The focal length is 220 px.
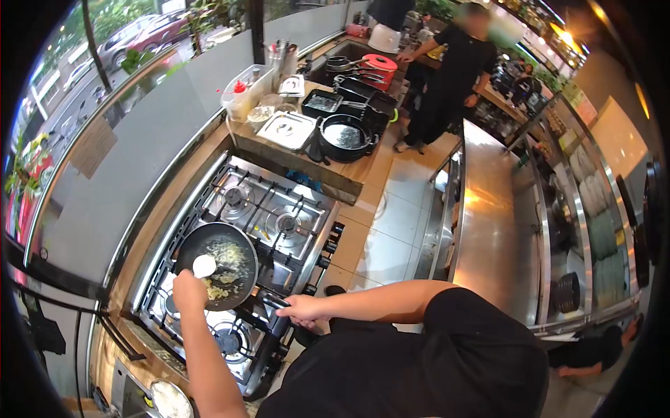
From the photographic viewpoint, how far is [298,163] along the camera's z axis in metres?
0.814

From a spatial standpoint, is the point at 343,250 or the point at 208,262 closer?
the point at 208,262

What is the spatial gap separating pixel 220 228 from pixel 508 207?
5.052ft

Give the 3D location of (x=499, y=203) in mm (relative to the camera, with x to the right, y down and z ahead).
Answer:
(1006, -48, 1010)

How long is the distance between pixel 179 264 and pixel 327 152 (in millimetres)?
654

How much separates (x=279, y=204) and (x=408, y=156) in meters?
1.622

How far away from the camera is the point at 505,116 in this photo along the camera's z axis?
1.958 meters

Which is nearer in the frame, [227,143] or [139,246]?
[139,246]

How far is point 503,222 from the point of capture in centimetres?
100.0

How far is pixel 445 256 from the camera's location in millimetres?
1157

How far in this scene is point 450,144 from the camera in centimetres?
220.1

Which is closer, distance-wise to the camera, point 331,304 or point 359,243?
point 331,304

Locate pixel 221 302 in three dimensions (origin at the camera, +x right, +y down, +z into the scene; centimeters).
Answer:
(-33.8, 27.5, 54.9)

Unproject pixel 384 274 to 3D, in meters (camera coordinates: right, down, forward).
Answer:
(0.374, 0.456, 1.481)

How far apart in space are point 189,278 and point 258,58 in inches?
39.85

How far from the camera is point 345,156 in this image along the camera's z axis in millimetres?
779

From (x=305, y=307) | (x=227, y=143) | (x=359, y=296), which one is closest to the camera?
(x=359, y=296)

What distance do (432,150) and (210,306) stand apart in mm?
2326

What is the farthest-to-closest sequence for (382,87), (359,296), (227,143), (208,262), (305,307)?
1. (382,87)
2. (227,143)
3. (208,262)
4. (305,307)
5. (359,296)

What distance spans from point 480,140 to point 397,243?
1.127 m

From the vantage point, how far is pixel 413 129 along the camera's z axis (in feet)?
7.226

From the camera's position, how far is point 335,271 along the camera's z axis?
147.0cm

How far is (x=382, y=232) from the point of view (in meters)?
1.669
